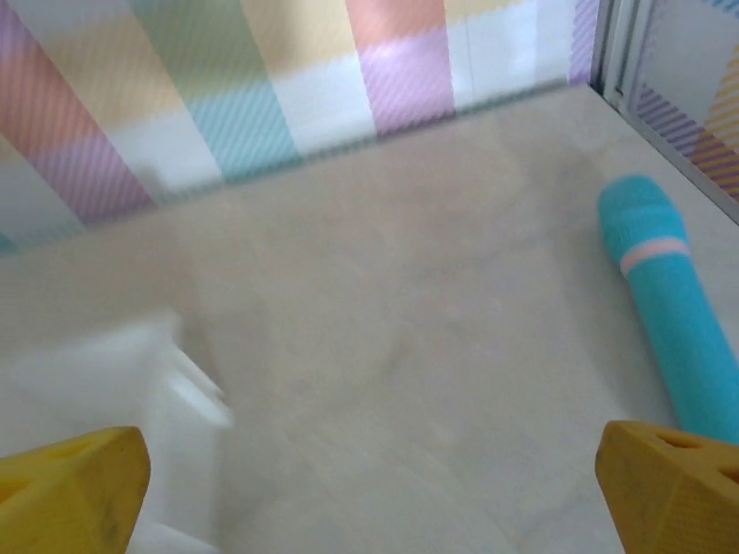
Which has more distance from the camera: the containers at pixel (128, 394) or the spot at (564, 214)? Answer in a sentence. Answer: Ranking the spot at (564, 214) and the containers at pixel (128, 394) by depth, the farther comes out as the spot at (564, 214).
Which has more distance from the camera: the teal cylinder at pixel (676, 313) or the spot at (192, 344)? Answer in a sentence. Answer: Ranking the spot at (192, 344) and the teal cylinder at pixel (676, 313) by depth, the farther comes out as the spot at (192, 344).
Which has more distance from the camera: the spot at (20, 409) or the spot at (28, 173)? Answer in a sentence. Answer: Ranking the spot at (28, 173) and the spot at (20, 409) by depth, the farther comes out as the spot at (28, 173).
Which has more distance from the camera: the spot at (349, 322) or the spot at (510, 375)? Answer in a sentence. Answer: Ranking the spot at (510, 375) and the spot at (349, 322) by depth, the farther comes out as the spot at (349, 322).
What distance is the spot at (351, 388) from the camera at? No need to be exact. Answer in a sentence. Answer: Relative to the camera, the spot at (351, 388) sits at a depth of 295 millimetres.
